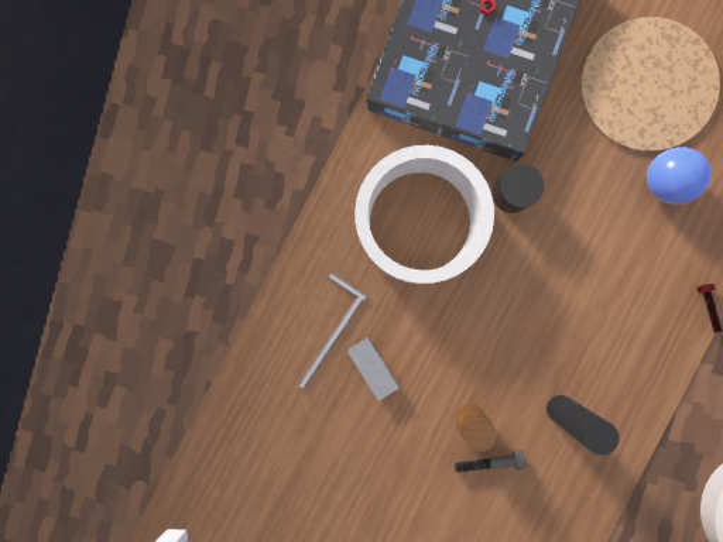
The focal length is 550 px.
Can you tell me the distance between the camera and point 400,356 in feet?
1.363

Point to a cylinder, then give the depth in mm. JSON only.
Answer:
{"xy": [475, 428], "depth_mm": 369}

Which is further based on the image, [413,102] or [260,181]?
[260,181]

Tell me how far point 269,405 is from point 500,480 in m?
0.183

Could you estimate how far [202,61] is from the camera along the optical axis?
0.429 metres

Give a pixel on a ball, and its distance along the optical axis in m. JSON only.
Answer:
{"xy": [678, 175], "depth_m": 0.373}

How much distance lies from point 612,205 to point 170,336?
13.82 inches

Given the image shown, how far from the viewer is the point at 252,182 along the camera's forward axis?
425mm

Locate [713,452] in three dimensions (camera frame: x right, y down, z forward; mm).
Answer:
(260, 134, 405)

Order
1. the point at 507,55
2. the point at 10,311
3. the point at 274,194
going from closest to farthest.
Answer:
the point at 507,55 < the point at 274,194 < the point at 10,311

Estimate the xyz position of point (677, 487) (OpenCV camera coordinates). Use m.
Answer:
(0.233, 0.160, 0.405)

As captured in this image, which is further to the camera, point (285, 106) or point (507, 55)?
point (285, 106)

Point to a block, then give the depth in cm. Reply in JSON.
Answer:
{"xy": [373, 369], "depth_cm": 40.3}

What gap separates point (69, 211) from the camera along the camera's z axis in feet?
2.416

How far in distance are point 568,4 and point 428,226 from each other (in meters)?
0.185

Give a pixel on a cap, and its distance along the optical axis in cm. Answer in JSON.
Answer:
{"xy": [518, 188], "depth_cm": 38.3}

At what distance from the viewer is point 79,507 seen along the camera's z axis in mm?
425

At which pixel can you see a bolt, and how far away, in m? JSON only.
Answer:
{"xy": [493, 463], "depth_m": 0.400}

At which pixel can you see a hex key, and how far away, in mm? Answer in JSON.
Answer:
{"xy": [338, 329], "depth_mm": 413}

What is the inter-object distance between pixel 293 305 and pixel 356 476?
0.138 meters

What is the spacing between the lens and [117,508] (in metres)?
0.423

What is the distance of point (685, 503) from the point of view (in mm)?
405

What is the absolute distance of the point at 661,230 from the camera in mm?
409
